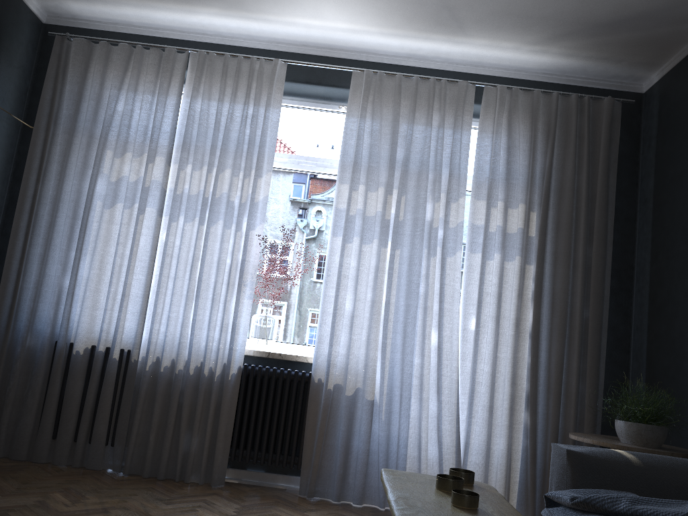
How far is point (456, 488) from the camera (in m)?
1.520
